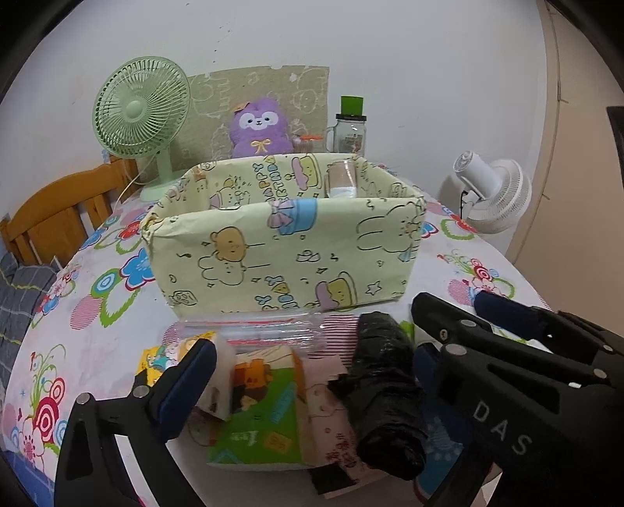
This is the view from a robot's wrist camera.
<question>Which is closer: the spot at (320, 456), the spot at (234, 200)?</question>
<answer>the spot at (320, 456)</answer>
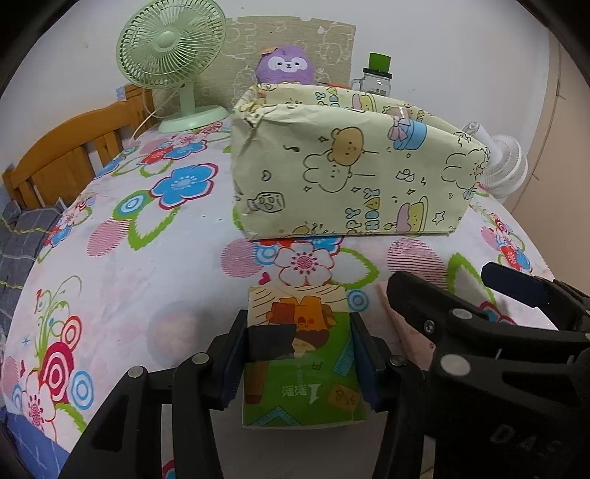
<question>Which is closer: the spot at (481, 214), the spot at (203, 335)?</question>
<answer>the spot at (203, 335)</answer>
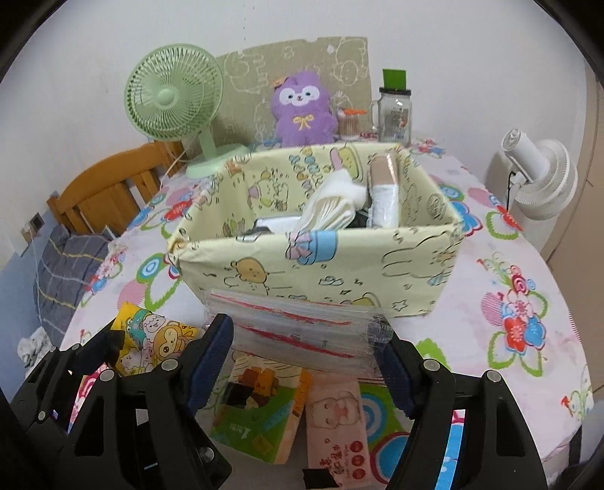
<question>Which is closer: the spot at (182, 231), the spot at (311, 181)?</question>
<answer>the spot at (182, 231)</answer>
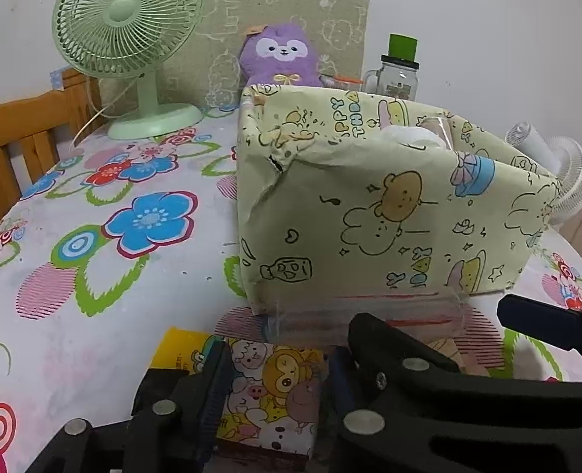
<question>Which is closer: the spot at (238, 469), the spot at (423, 59)?</question>
<answer>the spot at (238, 469)</answer>
